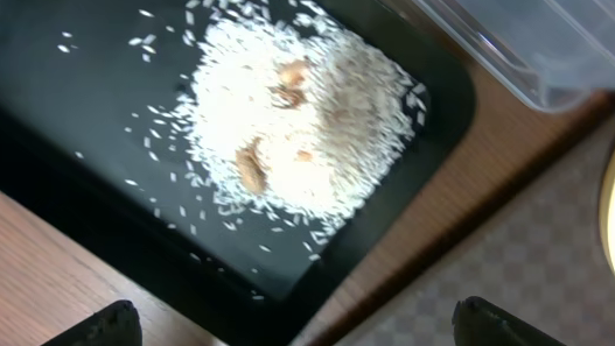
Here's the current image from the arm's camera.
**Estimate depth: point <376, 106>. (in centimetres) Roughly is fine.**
22

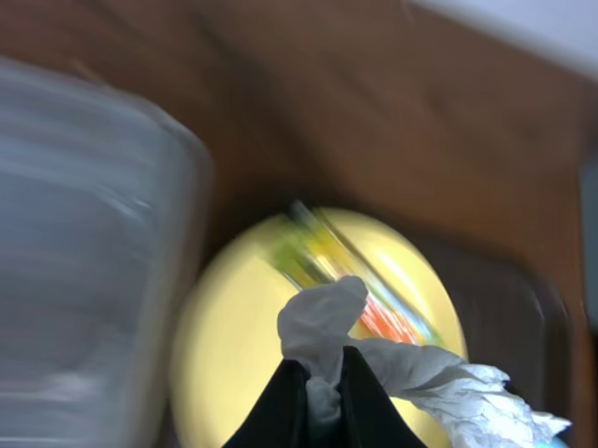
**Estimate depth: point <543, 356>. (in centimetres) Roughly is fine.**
32

